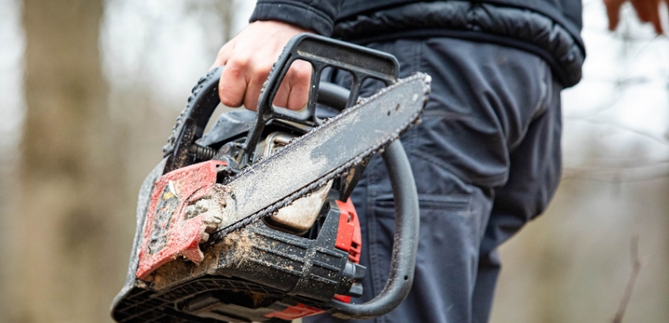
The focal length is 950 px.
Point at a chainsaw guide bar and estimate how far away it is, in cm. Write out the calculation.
Location: (323, 153)
Edge pixels: (210, 240), (430, 80)
Size in pixels = sqrt((430 - 210)^2 + (240 - 80)^2) = 272 px
True size ≈ 25.0 cm
Distance from the camera = focal length * true size / size in pixels = 950 * 25.0 / 272 = 87.3 cm
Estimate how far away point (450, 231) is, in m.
1.071
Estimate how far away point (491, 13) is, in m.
1.102
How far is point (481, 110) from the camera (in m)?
1.102
